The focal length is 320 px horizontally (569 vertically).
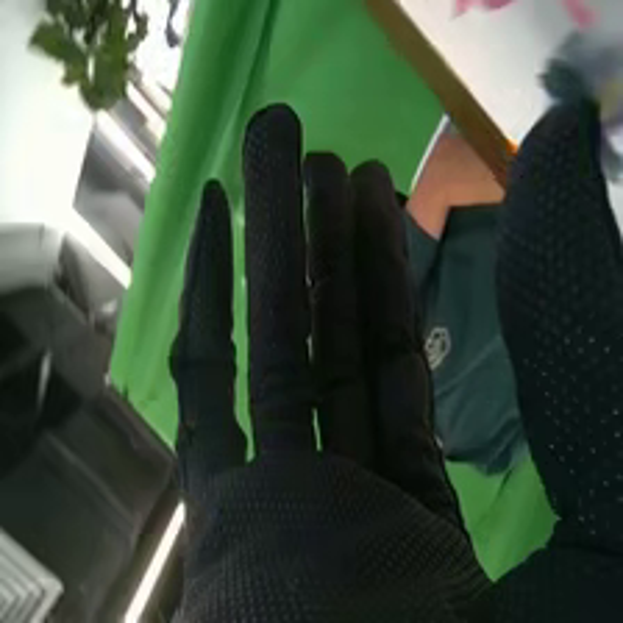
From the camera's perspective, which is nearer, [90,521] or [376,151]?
[376,151]

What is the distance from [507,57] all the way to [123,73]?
2.462 meters

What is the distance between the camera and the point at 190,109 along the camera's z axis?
118.1 centimetres

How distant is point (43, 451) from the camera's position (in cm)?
200.7

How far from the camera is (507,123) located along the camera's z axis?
0.688 ft

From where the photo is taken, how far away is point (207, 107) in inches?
47.43

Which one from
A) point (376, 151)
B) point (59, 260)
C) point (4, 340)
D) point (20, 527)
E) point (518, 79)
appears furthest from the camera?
point (59, 260)

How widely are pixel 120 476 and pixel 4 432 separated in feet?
2.171

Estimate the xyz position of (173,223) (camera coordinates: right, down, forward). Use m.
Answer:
(-0.563, -0.193, 1.253)

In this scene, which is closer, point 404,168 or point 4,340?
point 404,168

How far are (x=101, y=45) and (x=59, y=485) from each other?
5.212ft

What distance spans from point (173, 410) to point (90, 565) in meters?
1.074

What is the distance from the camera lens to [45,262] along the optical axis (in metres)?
2.791

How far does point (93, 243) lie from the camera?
9.594 ft

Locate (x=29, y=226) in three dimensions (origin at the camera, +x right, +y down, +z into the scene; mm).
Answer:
(-2293, -375, 2504)

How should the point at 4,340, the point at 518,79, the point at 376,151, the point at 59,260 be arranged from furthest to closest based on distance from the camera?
the point at 59,260 > the point at 4,340 > the point at 376,151 > the point at 518,79

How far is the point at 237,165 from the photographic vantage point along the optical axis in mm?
1226

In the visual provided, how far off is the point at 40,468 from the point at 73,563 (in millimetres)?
430

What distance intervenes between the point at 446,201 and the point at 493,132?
1.625 feet

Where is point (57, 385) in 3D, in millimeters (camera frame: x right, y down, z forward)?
(-1902, 314, 2299)

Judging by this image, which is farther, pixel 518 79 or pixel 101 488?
pixel 101 488

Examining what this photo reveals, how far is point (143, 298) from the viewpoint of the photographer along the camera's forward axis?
1298mm

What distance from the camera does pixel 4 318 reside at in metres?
2.328
